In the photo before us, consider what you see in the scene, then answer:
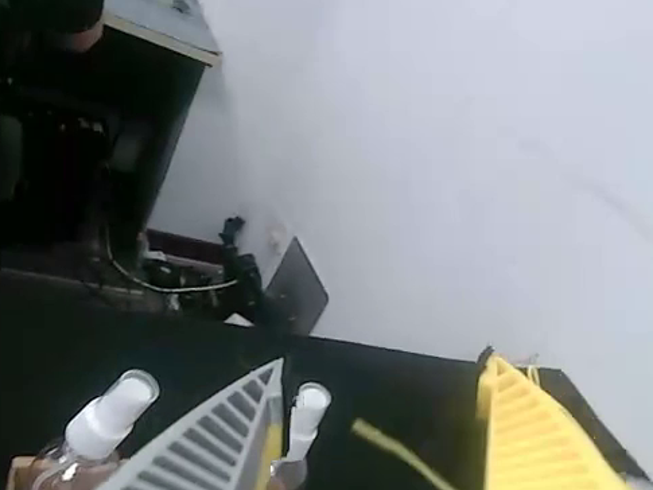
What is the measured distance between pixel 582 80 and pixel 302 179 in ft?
2.745

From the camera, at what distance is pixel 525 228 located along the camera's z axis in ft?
3.191

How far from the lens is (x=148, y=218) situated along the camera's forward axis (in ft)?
7.131

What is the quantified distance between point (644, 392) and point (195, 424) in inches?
31.70

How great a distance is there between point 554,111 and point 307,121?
800 mm

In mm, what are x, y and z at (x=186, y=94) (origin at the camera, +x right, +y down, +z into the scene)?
(-442, -475, 1976)

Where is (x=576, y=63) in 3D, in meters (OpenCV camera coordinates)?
(0.386, -0.279, 0.939)

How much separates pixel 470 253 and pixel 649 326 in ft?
1.141

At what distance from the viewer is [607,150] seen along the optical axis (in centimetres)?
87.0

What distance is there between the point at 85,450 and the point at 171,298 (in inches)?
71.04

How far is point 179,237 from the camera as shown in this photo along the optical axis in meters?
2.173

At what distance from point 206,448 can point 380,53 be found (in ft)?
4.585

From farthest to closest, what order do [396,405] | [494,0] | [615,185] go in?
[494,0], [615,185], [396,405]

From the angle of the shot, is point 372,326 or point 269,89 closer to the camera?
point 372,326

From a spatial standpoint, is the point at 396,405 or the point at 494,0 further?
the point at 494,0

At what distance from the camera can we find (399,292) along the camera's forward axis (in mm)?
1218

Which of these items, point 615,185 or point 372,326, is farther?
point 372,326

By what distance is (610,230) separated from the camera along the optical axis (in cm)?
84.5

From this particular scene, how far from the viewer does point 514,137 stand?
102.3 centimetres

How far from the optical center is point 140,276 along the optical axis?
2.047 metres

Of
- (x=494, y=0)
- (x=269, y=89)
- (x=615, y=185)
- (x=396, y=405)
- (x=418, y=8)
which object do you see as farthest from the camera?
(x=269, y=89)

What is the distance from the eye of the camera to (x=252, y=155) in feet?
6.306

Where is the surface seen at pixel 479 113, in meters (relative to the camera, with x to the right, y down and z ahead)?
(0.278, -0.237, 1.104)
